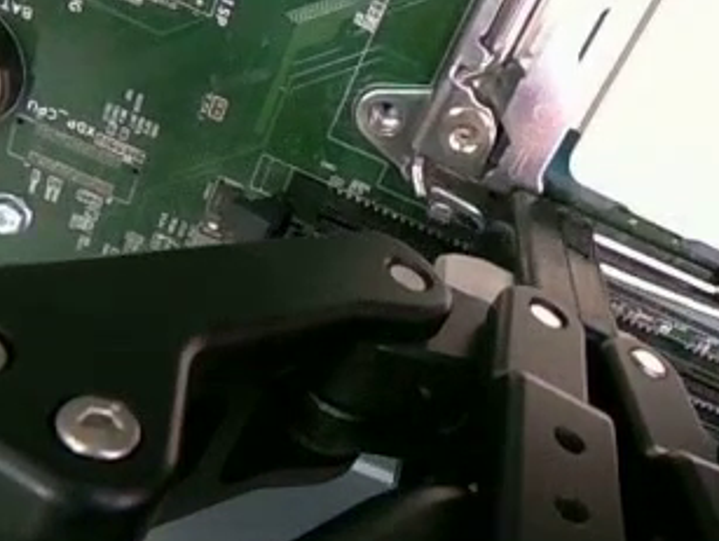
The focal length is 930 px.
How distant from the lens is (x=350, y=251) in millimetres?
109

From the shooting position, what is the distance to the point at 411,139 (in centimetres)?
15.2

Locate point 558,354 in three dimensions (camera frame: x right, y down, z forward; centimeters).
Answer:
(2.3, 1.0, 10.5)

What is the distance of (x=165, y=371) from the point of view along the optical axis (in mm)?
81

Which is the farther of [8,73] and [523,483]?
[8,73]

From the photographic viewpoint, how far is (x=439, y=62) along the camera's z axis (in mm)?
146

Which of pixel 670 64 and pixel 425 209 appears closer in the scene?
pixel 670 64

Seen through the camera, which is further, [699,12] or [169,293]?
[699,12]

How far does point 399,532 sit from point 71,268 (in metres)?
0.038

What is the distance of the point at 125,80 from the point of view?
156 millimetres

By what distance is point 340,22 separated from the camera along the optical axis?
14.6 cm

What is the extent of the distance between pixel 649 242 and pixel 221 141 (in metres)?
0.074

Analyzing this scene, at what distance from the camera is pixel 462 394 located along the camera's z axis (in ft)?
0.350

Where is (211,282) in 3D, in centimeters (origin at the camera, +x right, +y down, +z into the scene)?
(-1.4, 0.1, 9.4)

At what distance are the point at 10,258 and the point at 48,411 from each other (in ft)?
0.369

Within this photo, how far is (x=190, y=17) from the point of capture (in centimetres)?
14.9

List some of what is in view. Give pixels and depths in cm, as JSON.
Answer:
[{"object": "cpu cover", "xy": [528, 12], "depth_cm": 13.5}]

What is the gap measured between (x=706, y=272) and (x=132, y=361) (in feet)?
0.358
